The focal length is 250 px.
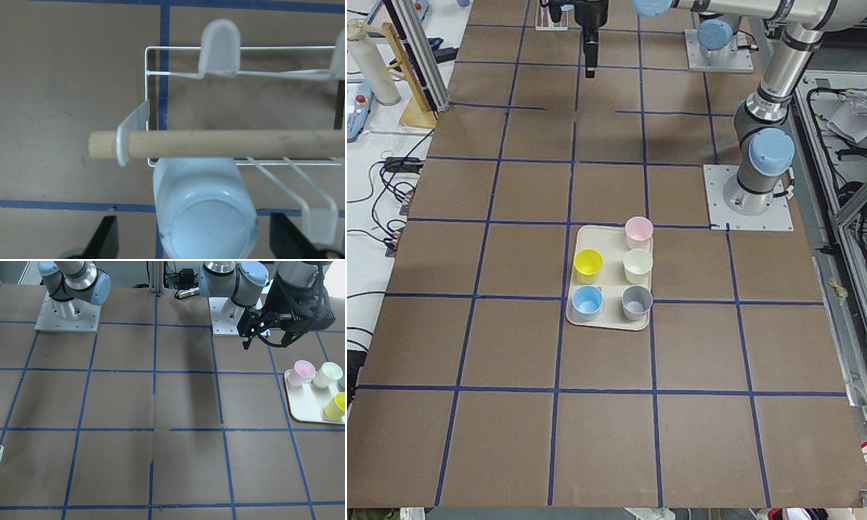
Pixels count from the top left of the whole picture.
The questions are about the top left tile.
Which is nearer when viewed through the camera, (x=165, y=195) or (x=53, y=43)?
(x=165, y=195)

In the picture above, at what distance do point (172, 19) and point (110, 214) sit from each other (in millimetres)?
240

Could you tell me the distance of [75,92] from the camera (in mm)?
283

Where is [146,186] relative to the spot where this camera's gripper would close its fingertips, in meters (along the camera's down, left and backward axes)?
(0.012, 0.044, -0.144)

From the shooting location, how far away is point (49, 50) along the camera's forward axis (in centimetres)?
27.5

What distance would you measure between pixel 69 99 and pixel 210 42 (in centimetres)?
21.1

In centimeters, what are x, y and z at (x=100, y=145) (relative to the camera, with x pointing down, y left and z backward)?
(0.7, 3.3, -11.5)

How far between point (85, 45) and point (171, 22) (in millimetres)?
97

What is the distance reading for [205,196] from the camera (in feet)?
0.45

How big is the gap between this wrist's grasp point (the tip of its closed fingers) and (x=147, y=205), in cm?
15.9

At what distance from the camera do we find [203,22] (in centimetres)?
27.1

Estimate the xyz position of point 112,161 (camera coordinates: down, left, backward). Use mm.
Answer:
(38, 73, -298)

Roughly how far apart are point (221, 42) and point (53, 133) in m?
0.24

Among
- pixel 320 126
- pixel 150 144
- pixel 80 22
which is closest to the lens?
pixel 150 144

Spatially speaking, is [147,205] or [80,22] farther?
[147,205]

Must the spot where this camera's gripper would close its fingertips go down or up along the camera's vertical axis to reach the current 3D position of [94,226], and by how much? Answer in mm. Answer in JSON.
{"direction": "down", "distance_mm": 64}

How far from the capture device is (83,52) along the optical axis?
0.903 feet

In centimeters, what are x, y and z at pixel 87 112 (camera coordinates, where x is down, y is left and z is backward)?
(-2.0, 9.9, -28.7)

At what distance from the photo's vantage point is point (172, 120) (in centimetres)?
28.9

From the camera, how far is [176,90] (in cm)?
28.3

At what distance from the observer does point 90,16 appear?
0.882 feet

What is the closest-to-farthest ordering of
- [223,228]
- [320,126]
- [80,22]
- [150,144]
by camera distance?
[150,144]
[223,228]
[80,22]
[320,126]

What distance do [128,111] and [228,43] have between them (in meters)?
0.18

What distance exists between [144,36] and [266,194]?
23.5cm

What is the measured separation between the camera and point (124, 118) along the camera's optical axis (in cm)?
28.8

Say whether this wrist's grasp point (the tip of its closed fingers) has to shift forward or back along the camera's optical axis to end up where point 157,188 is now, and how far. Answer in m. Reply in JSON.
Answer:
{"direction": "forward", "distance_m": 0.024}
